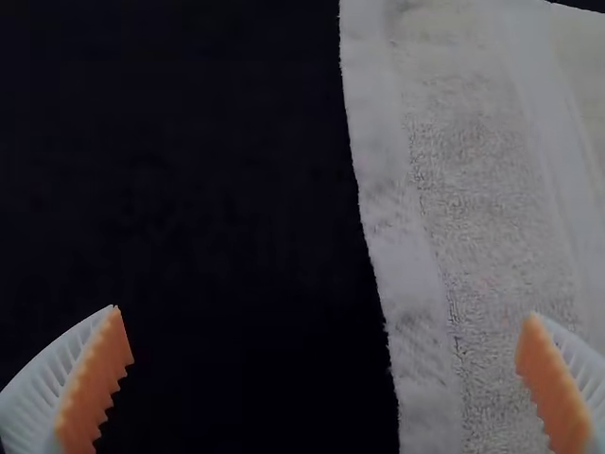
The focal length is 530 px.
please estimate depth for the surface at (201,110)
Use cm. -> 17.6cm.
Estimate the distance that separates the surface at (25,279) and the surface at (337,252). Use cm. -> 10.8cm.
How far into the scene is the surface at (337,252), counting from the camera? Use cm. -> 15.7cm.
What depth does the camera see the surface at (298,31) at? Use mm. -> 191mm.
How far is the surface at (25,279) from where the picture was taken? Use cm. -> 15.2cm.
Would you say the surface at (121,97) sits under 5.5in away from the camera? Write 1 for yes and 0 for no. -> 0
